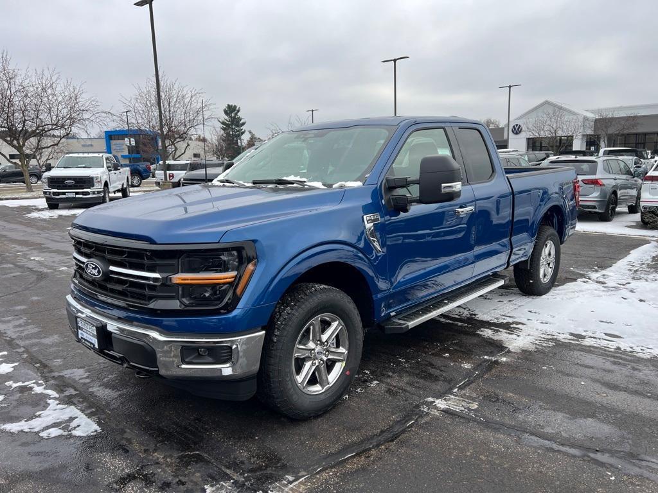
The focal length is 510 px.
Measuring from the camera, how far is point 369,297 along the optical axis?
360 centimetres

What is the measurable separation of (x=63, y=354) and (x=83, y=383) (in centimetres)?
75

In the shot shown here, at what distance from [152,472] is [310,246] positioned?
1514mm

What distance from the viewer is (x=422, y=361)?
167 inches

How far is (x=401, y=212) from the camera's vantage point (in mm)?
3719

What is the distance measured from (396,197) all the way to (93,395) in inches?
102

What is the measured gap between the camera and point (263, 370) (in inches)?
117

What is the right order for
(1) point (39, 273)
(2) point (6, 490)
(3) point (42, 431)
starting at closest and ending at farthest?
(2) point (6, 490)
(3) point (42, 431)
(1) point (39, 273)

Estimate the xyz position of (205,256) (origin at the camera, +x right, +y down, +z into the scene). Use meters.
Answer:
(-0.67, 0.05, 2.76)

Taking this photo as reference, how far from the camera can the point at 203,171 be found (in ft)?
42.3

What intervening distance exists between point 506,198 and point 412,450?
2.88m

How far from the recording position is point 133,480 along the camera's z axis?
8.86ft

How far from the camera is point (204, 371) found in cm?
276

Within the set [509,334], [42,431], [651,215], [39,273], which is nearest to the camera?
[42,431]

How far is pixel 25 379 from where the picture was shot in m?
3.95

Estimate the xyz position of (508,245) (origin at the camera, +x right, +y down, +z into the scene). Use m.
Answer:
(1.80, -0.01, 5.14)

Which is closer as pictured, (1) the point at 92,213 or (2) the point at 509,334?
(1) the point at 92,213

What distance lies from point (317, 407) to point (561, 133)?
172 feet

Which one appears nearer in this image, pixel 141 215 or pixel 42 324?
pixel 141 215

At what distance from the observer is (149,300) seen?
9.40ft

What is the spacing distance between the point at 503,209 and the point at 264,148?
7.73 feet

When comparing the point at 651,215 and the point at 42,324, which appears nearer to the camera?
the point at 42,324

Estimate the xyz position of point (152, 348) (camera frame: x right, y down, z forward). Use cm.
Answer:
(-96, 56, 279)
